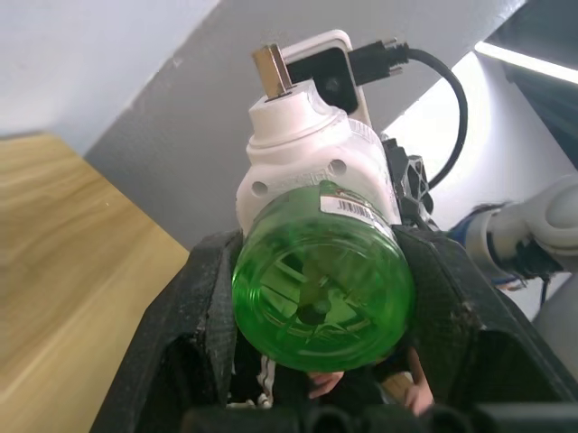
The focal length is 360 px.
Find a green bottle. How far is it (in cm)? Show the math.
Pixel: (323, 284)
Edges: (295, 190), (342, 369)
Span in the image = sqrt((342 - 295)^2 + (369 - 190)^2) = 185 px
Actual span: about 4.6 cm
Depth = focal length * actual span / span in the image = 360 * 4.6 / 185 = 9.0 cm
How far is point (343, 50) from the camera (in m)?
0.192
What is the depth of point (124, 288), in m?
0.384
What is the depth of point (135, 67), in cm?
53.6
